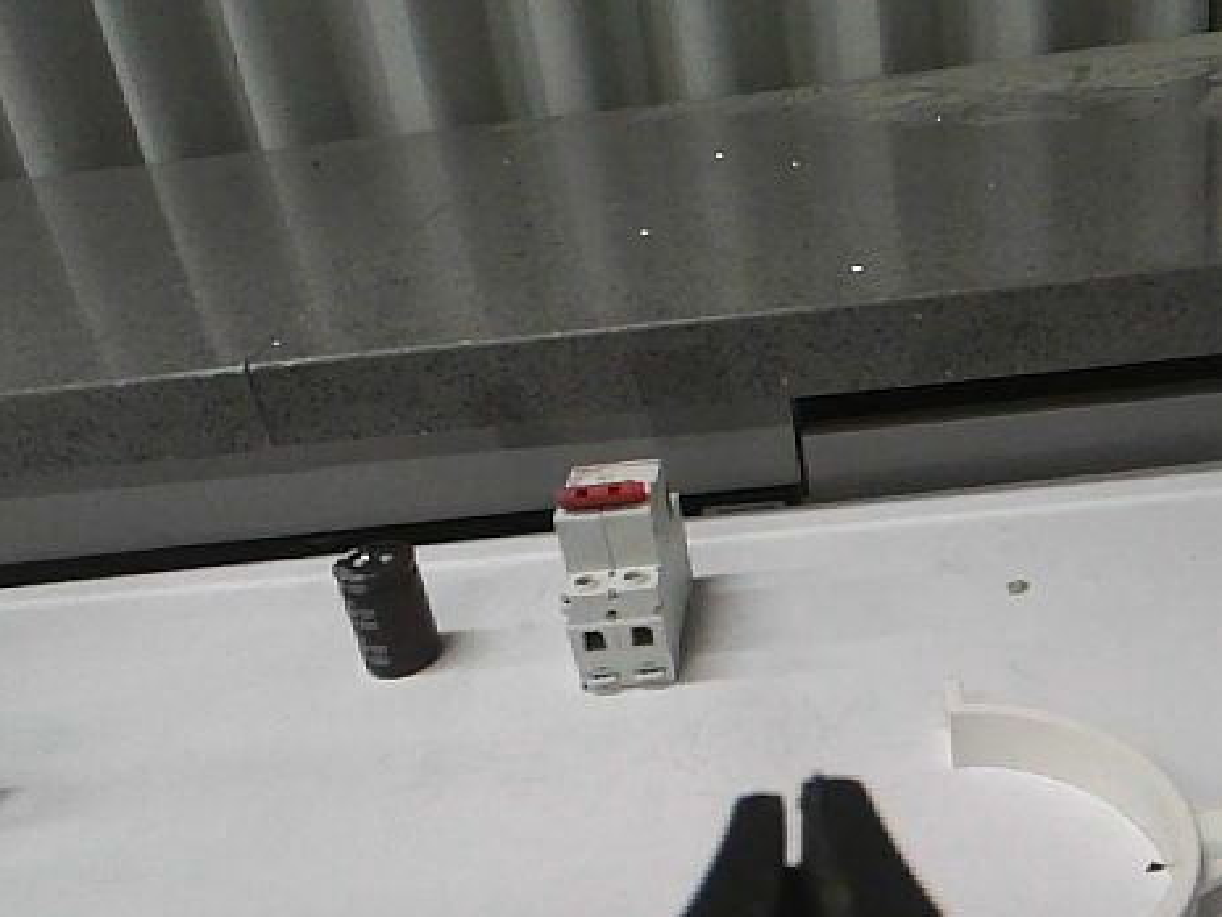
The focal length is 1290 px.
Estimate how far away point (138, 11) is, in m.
1.030
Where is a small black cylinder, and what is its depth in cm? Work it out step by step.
Pixel: (377, 578)
Opposite edges: (368, 547), (410, 672)
Size in pixels = √((410 - 368)² + (672 - 547)²) = 132 px
Real size ≈ 5.1 cm
Depth = focal length · real size / size in pixels = 1290 · 5.1 / 132 = 49.8 cm
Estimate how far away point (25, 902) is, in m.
0.414
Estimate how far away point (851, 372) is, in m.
0.555
